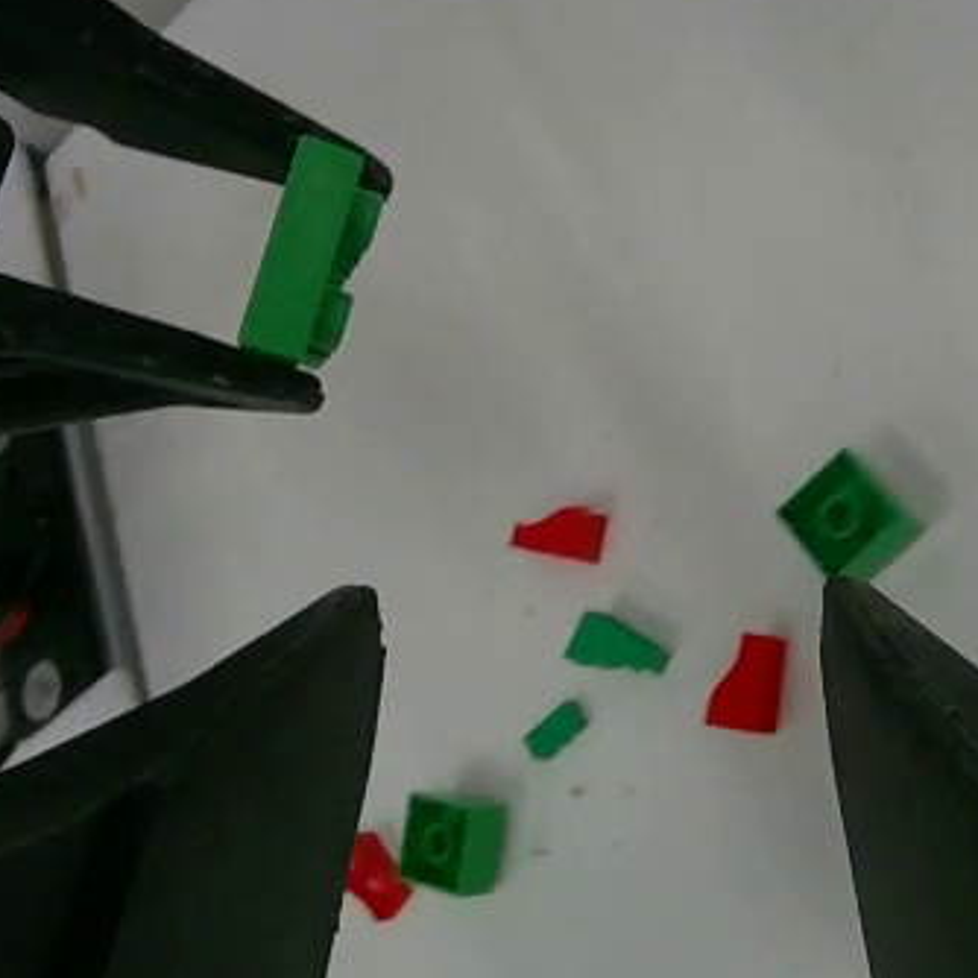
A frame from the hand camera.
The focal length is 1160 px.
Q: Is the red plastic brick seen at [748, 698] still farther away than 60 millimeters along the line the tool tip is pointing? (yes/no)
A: yes
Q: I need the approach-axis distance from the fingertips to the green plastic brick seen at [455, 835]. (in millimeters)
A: About 82 millimeters, forward only.
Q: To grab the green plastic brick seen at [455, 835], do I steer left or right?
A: It's left for the green plastic brick seen at [455, 835].
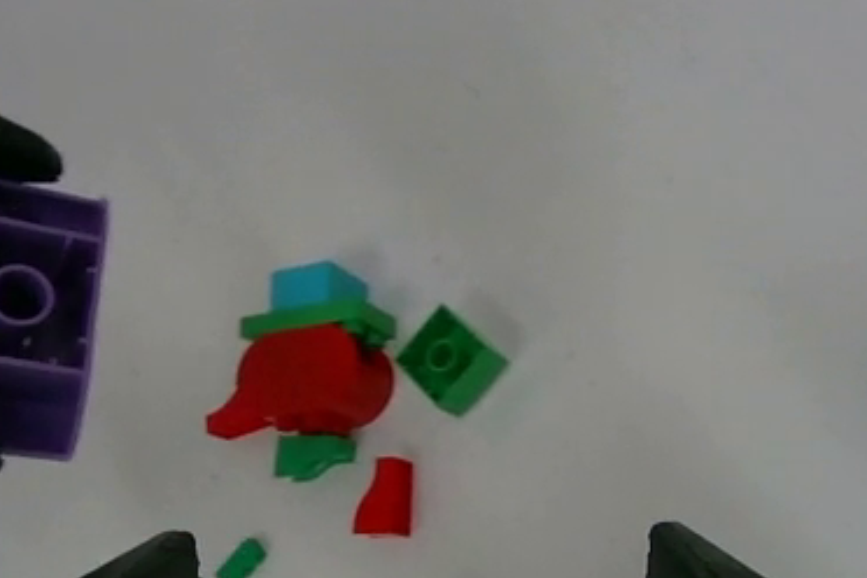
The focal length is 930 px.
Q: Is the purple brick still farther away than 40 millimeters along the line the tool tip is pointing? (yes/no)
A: yes
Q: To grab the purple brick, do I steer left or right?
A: It's left for the purple brick.
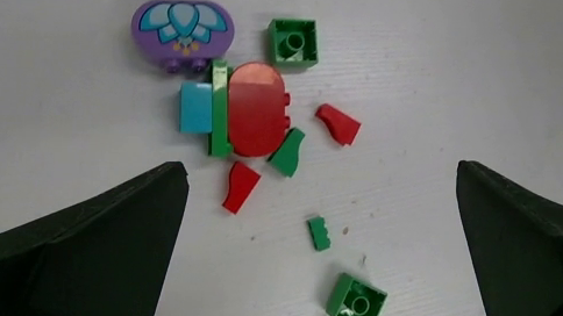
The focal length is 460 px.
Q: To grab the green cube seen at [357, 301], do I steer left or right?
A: It's right for the green cube seen at [357, 301].
